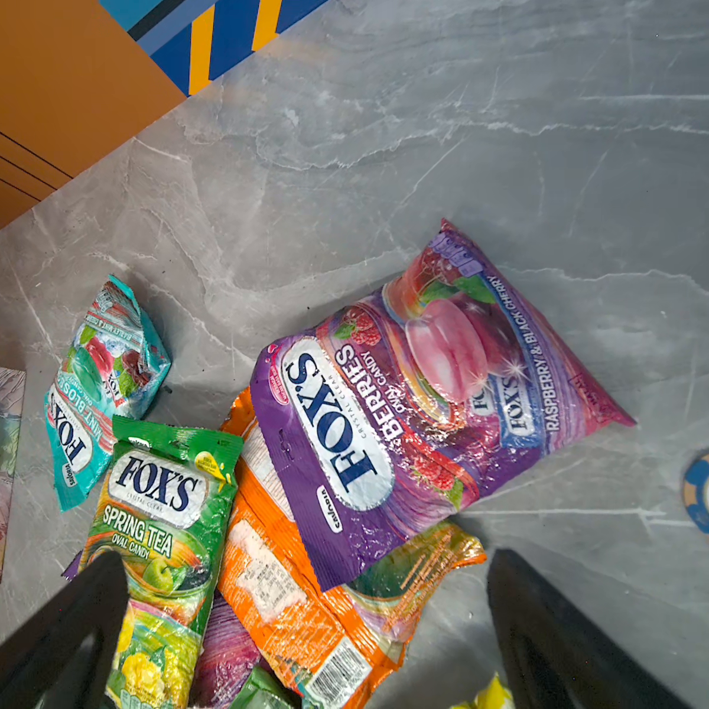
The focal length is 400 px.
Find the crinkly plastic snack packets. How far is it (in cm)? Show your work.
Location: (396, 416)
Endpoints: (277, 470), (545, 319)
Apparent size = √((545 − 277)² + (470 − 319)²) = 308 px
True size ≈ 16.1 cm
Distance from the camera = focal length × true size / apparent size = 400 × 16.1 / 308 = 20.9 cm
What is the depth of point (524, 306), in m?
0.201
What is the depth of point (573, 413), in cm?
17.7
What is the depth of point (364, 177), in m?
0.293
